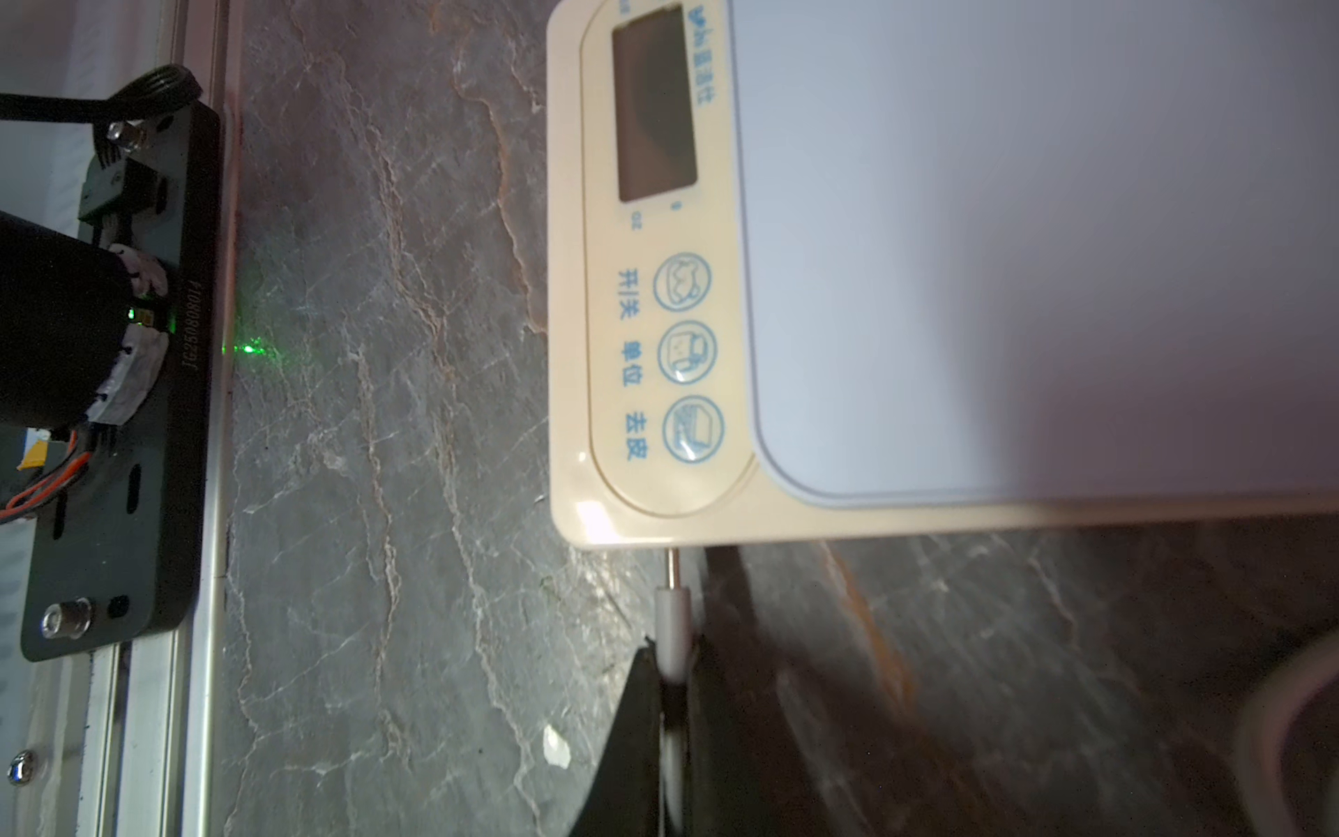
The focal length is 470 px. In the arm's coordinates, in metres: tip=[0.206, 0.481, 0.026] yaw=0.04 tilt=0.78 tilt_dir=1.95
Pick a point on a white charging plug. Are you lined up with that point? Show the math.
White charging plug: at (674, 614)
Where the gripper would land if lowered straight down: (677, 666)
Gap right in the picture ≈ 0.004 m
Gap up in the picture ≈ 0.012 m
Picture right, in the arm's axes = (cos(yaw), sin(yaw)) = (cos(0.04), sin(0.04)) = (0.999, 0.040)
Picture up, in the arm's axes = (-sin(yaw), cos(yaw)) = (-0.040, 0.999)
Move = gap right · picture right + gap up · picture up = 0.004 · (0.999, 0.040) + 0.012 · (-0.040, 0.999) = (0.004, 0.012) m
Target = tip + move = (0.206, 0.481) + (0.004, 0.012) = (0.210, 0.493) m
Distance to move = √(0.004² + 0.012²) = 0.013 m
Lined up (within 0.02 m)? 0.013 < 0.02, so yes
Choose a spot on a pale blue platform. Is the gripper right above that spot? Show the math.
Pale blue platform: at (1014, 254)
Where the gripper would land if lowered straight down: (677, 666)
Gap right in the picture ≈ 0.063 m
Gap up in the picture ≈ 0.065 m
Picture right, in the arm's axes = (cos(yaw), sin(yaw)) = (cos(0.04), sin(0.04)) = (0.999, 0.040)
Picture up, in the arm's axes = (-sin(yaw), cos(yaw)) = (-0.040, 0.999)
Move = gap right · picture right + gap up · picture up = 0.063 · (0.999, 0.040) + 0.065 · (-0.040, 0.999) = (0.060, 0.067) m
Target = tip + move = (0.206, 0.481) + (0.060, 0.067) = (0.266, 0.548) m
Distance to move = √(0.060² + 0.067²) = 0.090 m
Lined up (within 0.02 m)? 0.090 ≥ 0.02, so no
